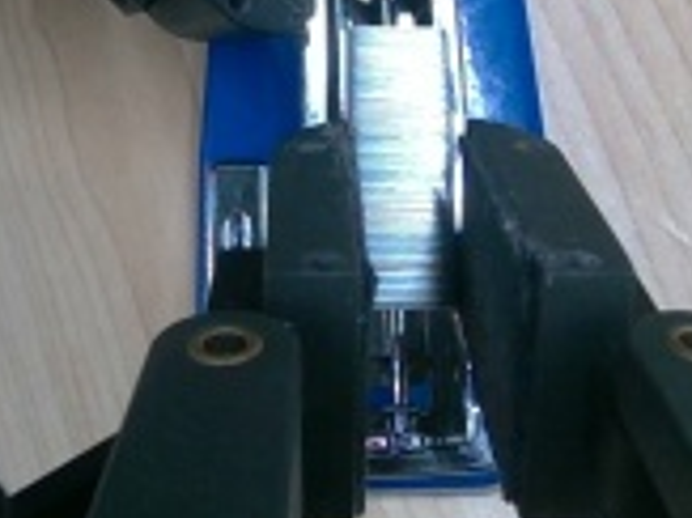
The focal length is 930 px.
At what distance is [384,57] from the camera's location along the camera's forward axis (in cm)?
12.2

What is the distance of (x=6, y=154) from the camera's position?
15.5 centimetres

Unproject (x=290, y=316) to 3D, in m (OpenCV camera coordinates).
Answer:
(-0.005, 0.005, 0.077)

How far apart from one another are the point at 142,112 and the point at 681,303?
0.098m

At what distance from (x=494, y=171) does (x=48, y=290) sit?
0.293ft

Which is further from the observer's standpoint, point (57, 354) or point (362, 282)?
point (57, 354)

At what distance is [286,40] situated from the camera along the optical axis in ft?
0.487

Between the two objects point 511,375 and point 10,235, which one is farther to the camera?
point 10,235

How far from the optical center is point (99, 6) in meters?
0.160

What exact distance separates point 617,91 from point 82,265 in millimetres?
98

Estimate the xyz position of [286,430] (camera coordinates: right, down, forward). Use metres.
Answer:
(-0.004, 0.011, 0.064)

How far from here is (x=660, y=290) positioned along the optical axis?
0.160 metres

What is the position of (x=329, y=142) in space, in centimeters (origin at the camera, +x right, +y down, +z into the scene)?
(-0.2, -1.2, 9.5)

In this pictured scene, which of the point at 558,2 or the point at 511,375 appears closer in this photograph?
the point at 511,375

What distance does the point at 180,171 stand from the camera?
15.7 cm

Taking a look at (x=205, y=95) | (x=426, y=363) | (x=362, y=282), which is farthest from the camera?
(x=205, y=95)

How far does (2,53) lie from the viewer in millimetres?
157

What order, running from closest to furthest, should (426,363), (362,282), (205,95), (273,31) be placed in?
(362,282) → (426,363) → (273,31) → (205,95)

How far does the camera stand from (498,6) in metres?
0.153

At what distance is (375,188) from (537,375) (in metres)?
0.037

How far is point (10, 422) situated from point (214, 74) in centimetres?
6.5

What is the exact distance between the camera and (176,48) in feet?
0.524
